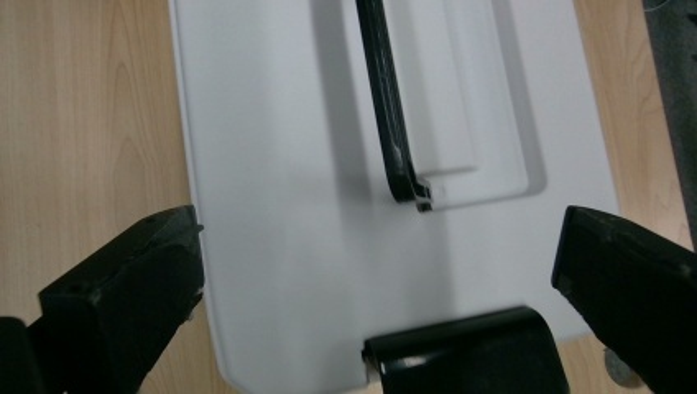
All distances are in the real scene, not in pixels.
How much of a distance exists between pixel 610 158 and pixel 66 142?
1.475 ft

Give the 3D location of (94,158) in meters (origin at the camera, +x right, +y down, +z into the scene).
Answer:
(-0.187, -0.028, 0.262)

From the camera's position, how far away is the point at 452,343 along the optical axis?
13.0cm

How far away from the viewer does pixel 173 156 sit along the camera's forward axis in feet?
0.885

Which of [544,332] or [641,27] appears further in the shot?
[641,27]

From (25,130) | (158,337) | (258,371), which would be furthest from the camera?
(25,130)

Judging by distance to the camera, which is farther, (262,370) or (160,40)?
(160,40)

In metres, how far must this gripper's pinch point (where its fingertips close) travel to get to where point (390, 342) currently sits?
0.052

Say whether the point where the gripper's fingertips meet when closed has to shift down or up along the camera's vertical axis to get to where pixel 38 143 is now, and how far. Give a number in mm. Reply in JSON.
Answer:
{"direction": "up", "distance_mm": 45}

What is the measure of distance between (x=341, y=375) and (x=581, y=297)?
8.9cm

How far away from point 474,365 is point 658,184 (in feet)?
1.046

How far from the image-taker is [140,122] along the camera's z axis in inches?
10.60

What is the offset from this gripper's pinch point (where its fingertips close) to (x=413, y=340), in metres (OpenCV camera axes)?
(0.015, 0.047, 0.019)

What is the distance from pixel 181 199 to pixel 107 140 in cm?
7.0

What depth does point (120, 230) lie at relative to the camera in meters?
0.259

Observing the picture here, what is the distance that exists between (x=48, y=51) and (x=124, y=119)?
0.244 ft

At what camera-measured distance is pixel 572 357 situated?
297 millimetres

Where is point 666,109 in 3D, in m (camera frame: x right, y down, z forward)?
(0.979, -0.269, 1.090)

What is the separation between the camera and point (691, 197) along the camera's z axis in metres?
1.071

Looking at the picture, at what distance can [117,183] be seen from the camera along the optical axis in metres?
0.262

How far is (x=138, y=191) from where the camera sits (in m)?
0.264

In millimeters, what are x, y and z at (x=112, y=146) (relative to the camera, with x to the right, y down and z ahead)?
(-175, -37, 265)

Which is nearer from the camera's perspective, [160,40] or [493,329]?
[493,329]

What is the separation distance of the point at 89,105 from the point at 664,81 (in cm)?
147.1

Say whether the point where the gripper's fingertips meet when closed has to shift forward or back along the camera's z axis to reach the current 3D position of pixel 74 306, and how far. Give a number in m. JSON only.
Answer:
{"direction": "back", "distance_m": 0.060}

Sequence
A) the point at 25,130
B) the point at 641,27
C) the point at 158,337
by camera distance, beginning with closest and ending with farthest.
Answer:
the point at 158,337, the point at 25,130, the point at 641,27

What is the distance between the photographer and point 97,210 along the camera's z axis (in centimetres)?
25.9
